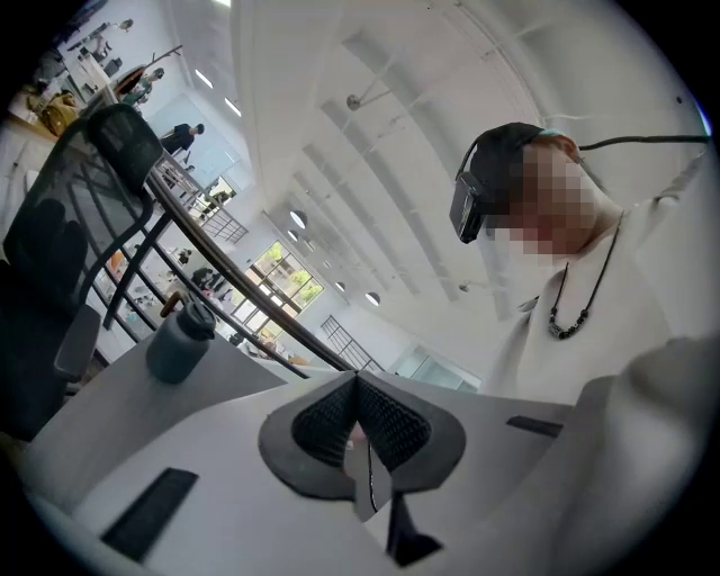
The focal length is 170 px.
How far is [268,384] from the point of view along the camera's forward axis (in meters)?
0.653

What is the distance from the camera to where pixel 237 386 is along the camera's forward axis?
1.589 ft

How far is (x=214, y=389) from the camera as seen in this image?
38.3 cm

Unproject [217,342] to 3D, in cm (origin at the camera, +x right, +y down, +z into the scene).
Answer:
(-57.3, 22.3, 56.8)

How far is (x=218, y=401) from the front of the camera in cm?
36.6

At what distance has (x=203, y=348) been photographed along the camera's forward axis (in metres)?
0.315

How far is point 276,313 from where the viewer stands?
80.7 centimetres

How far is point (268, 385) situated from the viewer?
64.4 centimetres

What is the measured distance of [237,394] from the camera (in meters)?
0.456

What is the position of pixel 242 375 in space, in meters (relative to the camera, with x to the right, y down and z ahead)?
(-0.452, 0.342, 0.554)

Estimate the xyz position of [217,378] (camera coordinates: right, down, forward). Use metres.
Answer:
(-0.464, 0.300, 0.433)

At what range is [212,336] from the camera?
33.4 cm
